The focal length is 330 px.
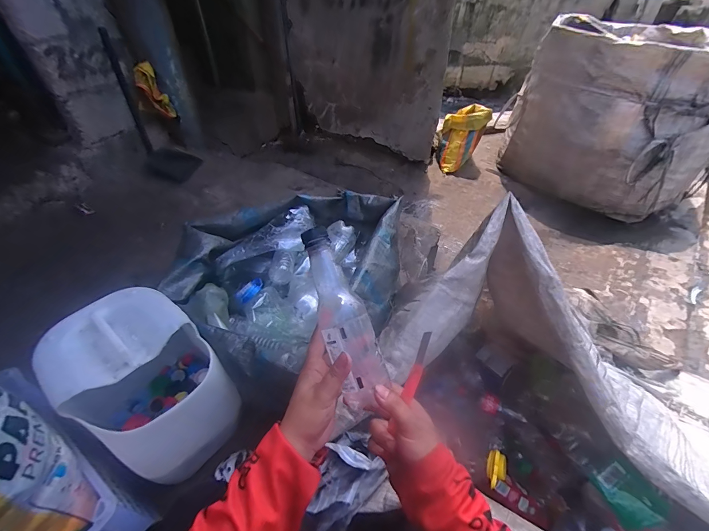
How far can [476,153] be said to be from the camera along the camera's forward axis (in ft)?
8.31

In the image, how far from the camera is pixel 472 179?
231.4cm

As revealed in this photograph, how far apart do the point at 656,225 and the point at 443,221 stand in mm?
1223

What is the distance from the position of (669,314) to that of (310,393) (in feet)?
6.02

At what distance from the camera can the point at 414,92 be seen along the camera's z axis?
202.7 centimetres

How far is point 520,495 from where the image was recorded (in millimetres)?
791

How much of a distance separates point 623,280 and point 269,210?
170.0cm

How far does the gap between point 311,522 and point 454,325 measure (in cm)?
40.7

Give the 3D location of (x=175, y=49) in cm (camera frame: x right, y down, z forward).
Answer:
(-84.6, -102.2, 155.1)

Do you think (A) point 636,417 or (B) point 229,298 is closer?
(A) point 636,417

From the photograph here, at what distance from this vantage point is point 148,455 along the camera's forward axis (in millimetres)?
571

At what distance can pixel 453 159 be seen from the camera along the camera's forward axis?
232.8cm

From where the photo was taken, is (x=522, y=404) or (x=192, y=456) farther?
(x=522, y=404)

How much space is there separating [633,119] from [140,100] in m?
2.32

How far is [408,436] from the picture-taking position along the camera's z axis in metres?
0.32

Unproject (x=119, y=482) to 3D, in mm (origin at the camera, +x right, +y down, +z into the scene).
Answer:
(-442, 409, 619)

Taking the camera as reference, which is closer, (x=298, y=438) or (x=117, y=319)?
(x=298, y=438)

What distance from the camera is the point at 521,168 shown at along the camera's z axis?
7.344 ft

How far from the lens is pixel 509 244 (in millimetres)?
694

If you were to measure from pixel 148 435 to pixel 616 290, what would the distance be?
1.89 metres

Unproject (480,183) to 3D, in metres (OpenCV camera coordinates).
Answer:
(0.880, -0.573, 2.285)

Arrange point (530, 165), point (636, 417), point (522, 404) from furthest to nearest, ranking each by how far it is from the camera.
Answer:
point (530, 165)
point (522, 404)
point (636, 417)

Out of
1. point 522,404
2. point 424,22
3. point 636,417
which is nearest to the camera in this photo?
point 636,417
